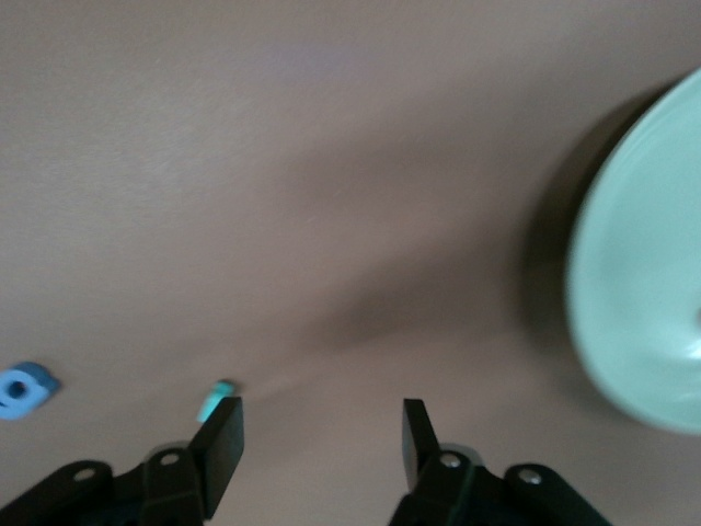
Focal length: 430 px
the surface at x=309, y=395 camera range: 9.5 inches
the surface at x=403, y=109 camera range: 7.9 inches
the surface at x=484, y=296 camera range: 9.0 inches
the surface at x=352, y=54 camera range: 7.7 inches
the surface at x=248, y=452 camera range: 9.8 inches
